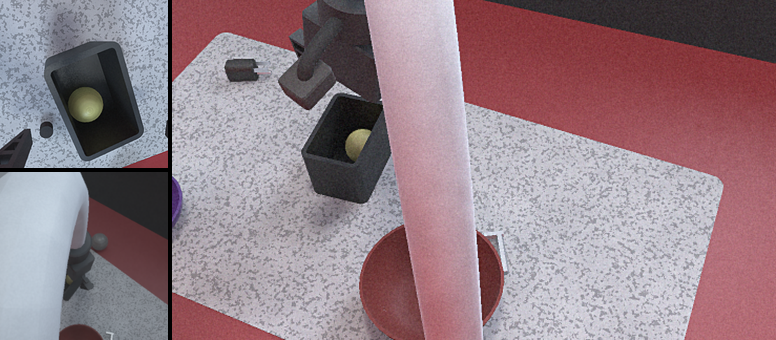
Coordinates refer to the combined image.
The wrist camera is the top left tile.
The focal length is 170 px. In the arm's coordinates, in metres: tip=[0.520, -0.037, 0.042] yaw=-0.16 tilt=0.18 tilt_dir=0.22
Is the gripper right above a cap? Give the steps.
Cap: at (46, 129)
Spot straight below the gripper: (86, 109)
Error right in the image ≈ -0.044 m
Error up in the image ≈ -0.031 m
Image right, in the arm's axes = (cos(yaw), sin(yaw)) = (cos(-0.16), sin(-0.16)) = (0.987, -0.159)
Image up, in the arm's axes = (-sin(yaw), cos(yaw)) = (0.159, 0.987)
Move = error right * image right + error up * image up = -0.044 * (0.987, -0.159) + (-0.031) * (0.159, 0.987) = (-0.048, -0.024) m
New position = tip + move = (0.520, -0.037) + (-0.048, -0.024) = (0.472, -0.061) m
Length of the move = sqrt((-0.048)^2 + (-0.024)^2) = 0.054 m
Lined up (within 0.02 m)? 0.054 >= 0.02, so no
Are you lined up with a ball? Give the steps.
Ball: at (85, 104)
Spot straight below the gripper: (86, 109)
Error right in the image ≈ -0.001 m
Error up in the image ≈ 0.006 m
Image right, in the arm's axes = (cos(yaw), sin(yaw)) = (cos(-0.16), sin(-0.16)) = (0.987, -0.159)
Image up, in the arm's axes = (-sin(yaw), cos(yaw)) = (0.159, 0.987)
Move = error right * image right + error up * image up = -0.001 * (0.987, -0.159) + 0.006 * (0.159, 0.987) = (0.000, 0.006) m
New position = tip + move = (0.520, -0.037) + (0.000, 0.006) = (0.520, -0.031) m
Length of the move = sqrt(0.000^2 + 0.006^2) = 0.006 m
Lined up (within 0.02 m)? 0.006 < 0.02, so yes
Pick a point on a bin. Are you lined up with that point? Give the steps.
Bin: at (112, 89)
Spot straight below the gripper: (86, 109)
Error right in the image ≈ 0.038 m
Error up in the image ≈ 0.012 m
Image right, in the arm's axes = (cos(yaw), sin(yaw)) = (cos(-0.16), sin(-0.16)) = (0.987, -0.159)
Image up, in the arm's axes = (-sin(yaw), cos(yaw)) = (0.159, 0.987)
Move = error right * image right + error up * image up = 0.038 * (0.987, -0.159) + 0.012 * (0.159, 0.987) = (0.039, 0.006) m
New position = tip + move = (0.520, -0.037) + (0.039, 0.006) = (0.559, -0.031) m
Length of the move = sqrt(0.039^2 + 0.006^2) = 0.039 m
Lined up (within 0.02 m)? 0.039 >= 0.02, so no
